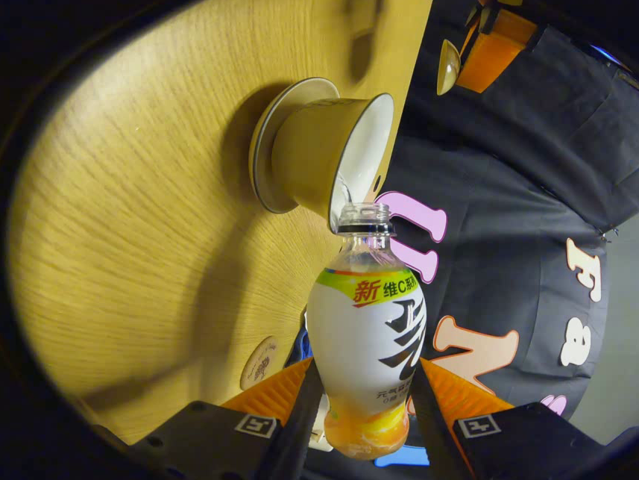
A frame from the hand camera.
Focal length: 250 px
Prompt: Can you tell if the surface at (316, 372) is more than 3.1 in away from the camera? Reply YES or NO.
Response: YES

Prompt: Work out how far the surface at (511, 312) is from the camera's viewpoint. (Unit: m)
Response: 0.637 m

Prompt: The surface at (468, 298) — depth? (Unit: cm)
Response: 70.4 cm

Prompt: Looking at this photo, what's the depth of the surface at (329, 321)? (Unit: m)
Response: 0.102 m

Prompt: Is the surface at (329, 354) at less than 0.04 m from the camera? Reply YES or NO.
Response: NO

